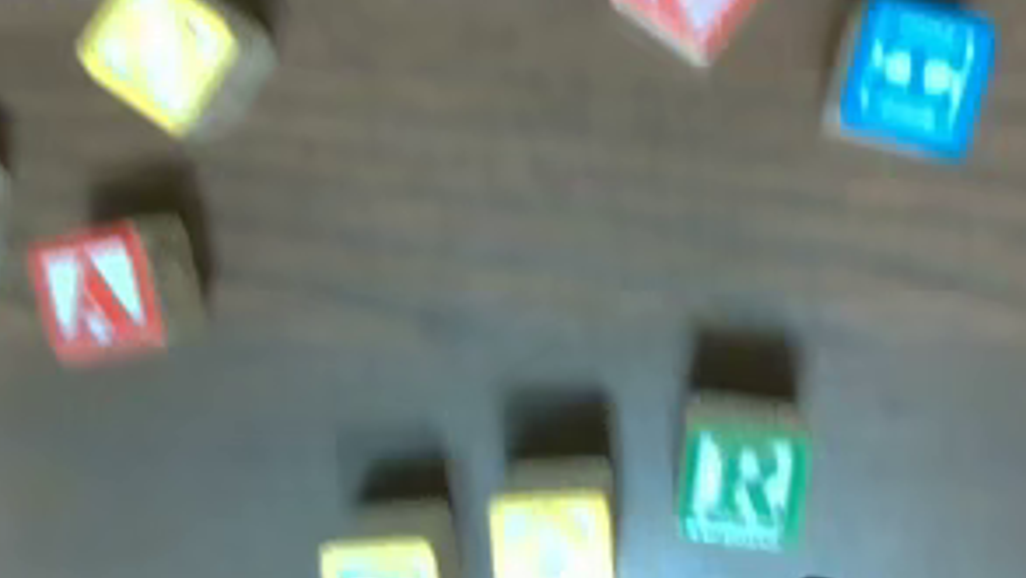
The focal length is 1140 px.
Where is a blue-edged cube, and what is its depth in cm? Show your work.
Location: (915, 68)
Edges: (893, 148), (929, 2)
Size in pixels = √((929 − 893)² + (148 − 2)²) = 150 px
True size ≈ 3.5 cm
Distance from the camera = focal length × true size ÷ size in pixels = 1140 × 3.5 ÷ 150 = 26.6 cm
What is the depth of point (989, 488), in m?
0.304
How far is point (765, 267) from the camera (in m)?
0.302
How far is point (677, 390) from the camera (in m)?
0.307
